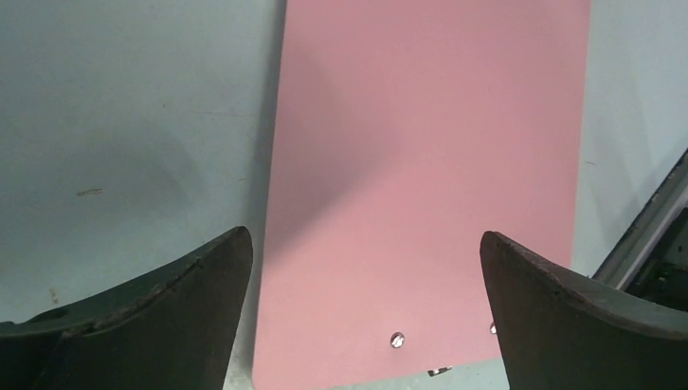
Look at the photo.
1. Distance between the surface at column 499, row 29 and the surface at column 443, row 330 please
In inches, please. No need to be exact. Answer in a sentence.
The distance separating the surface at column 499, row 29 and the surface at column 443, row 330 is roughly 7 inches.
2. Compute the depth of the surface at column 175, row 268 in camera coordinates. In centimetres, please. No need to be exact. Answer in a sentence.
The camera sees the surface at column 175, row 268 at a depth of 11 centimetres.
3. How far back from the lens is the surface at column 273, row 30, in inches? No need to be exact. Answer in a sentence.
Looking through the camera, the surface at column 273, row 30 is about 7 inches away.
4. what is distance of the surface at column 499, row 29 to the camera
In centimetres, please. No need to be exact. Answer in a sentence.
Along the camera's viewing axis, the surface at column 499, row 29 is 23 centimetres out.
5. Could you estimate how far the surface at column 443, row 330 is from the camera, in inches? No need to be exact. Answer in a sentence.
Relative to the camera, the surface at column 443, row 330 sits at a depth of 9 inches.
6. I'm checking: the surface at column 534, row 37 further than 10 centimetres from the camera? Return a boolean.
True
